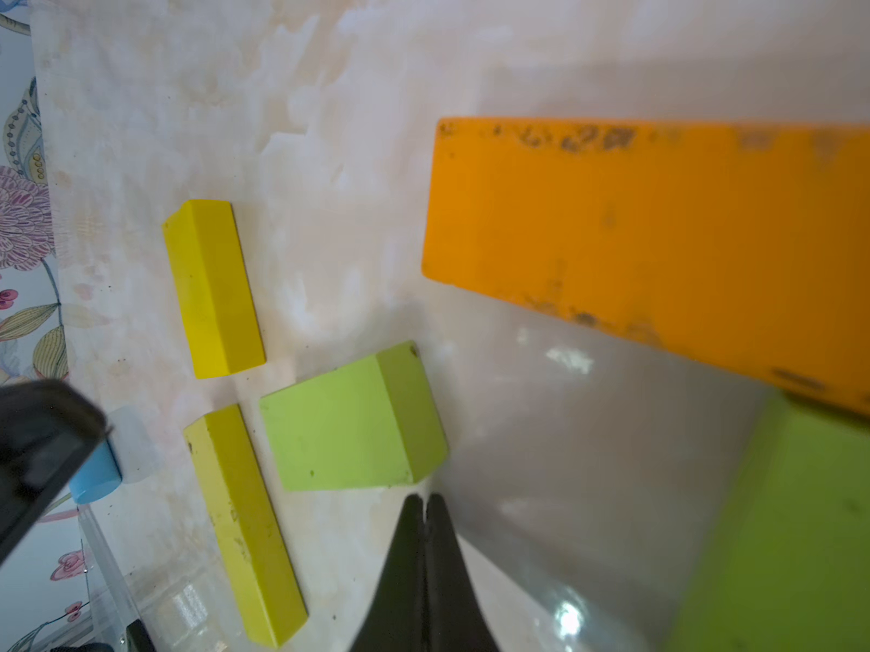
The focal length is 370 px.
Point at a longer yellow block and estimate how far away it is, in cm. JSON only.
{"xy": [244, 525], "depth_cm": 14.6}
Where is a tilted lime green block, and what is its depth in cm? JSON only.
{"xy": [349, 428], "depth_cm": 9.2}
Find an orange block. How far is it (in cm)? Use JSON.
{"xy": [682, 237], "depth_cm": 4.8}
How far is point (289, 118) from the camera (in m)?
0.113
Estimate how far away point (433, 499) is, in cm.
9.0
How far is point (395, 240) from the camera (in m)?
0.095
